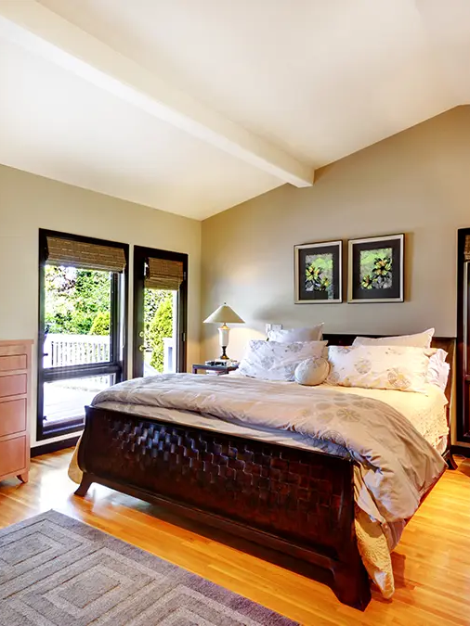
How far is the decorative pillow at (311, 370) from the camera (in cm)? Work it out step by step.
Edges: (294, 372), (329, 371)
Actual span ≈ 27.6 cm
Span in pixels = √((329 - 294)² + (372 - 371)²) = 35 px
Focal length ≈ 450 px
Depth = focal length · actual span / span in pixels = 450 · 27.6 / 35 = 354.9 cm
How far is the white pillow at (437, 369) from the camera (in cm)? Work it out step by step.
Edges: (440, 348), (438, 386)
Actual span ≈ 31.2 cm
Span in pixels = √((440 - 438)² + (386 - 348)²) = 38 px
Depth = focal length · actual span / span in pixels = 450 · 31.2 / 38 = 369.5 cm
